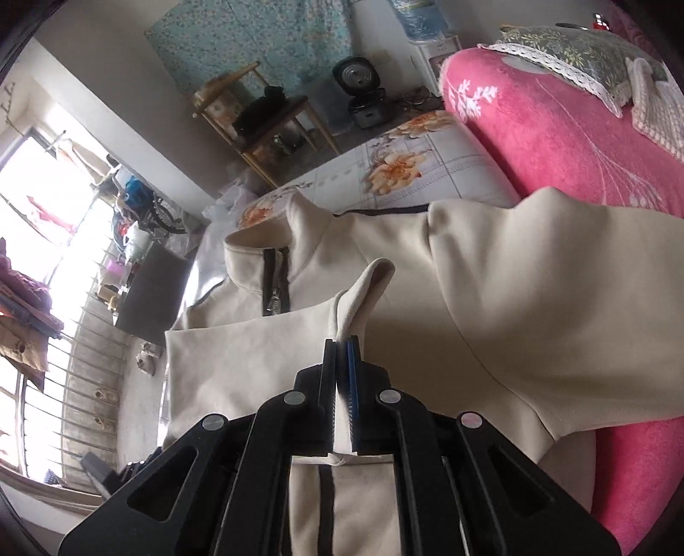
Of the surface at [121, 267] and the surface at [448, 197], the one farther from the camera is the surface at [121, 267].
Looking through the camera, the surface at [532, 286] is about 149 mm away.
The camera sees the surface at [382, 156] at a depth of 364 mm.
